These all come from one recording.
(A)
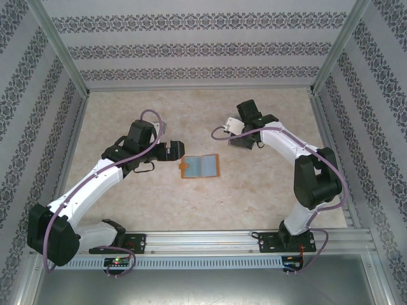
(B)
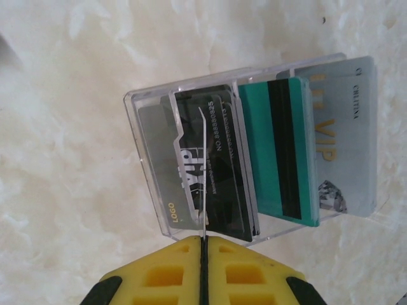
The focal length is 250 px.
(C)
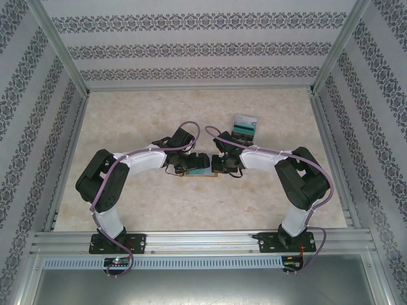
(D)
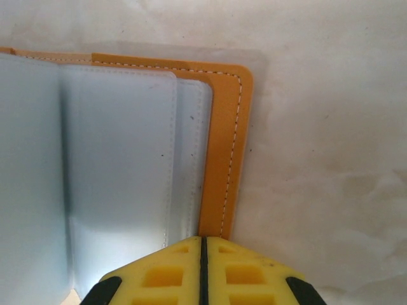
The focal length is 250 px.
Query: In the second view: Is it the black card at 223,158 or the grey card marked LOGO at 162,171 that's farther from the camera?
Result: The grey card marked LOGO
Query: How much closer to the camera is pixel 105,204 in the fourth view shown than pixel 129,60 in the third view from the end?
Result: 61 millimeters
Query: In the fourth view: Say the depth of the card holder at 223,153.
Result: 84 millimeters
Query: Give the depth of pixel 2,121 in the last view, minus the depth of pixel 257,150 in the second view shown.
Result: -82 millimeters
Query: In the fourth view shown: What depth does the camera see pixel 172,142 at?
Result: 81 millimeters
